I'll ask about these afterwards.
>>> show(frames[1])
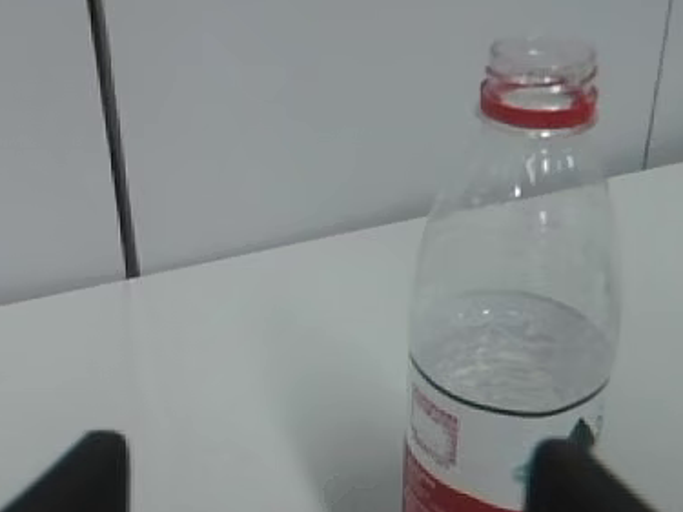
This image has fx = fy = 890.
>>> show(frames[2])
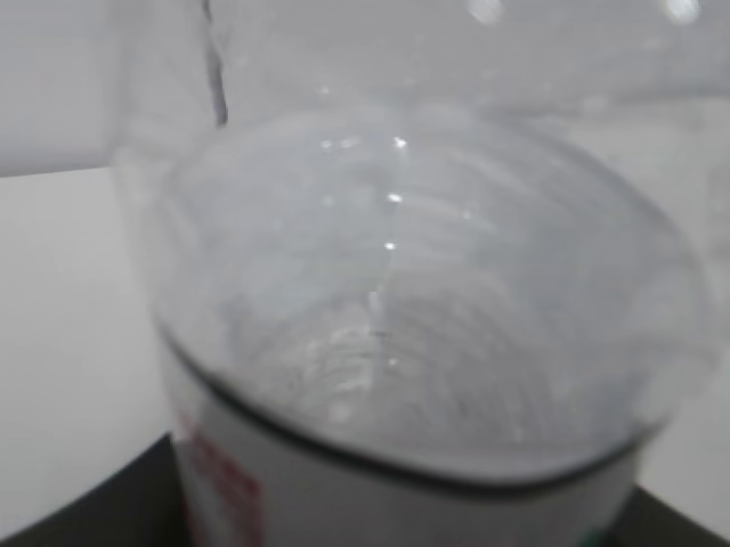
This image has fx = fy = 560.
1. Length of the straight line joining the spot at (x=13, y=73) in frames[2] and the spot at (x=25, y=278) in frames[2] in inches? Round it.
5 inches
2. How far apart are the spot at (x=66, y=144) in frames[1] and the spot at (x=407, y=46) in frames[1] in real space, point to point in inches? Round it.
9 inches
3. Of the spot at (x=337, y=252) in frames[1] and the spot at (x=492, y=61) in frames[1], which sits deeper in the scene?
The spot at (x=337, y=252) in frames[1]
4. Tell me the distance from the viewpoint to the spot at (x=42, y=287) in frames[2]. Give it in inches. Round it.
11 inches
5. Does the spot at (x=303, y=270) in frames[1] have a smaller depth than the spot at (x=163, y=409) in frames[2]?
Nope
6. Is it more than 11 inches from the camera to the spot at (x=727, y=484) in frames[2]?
Nope
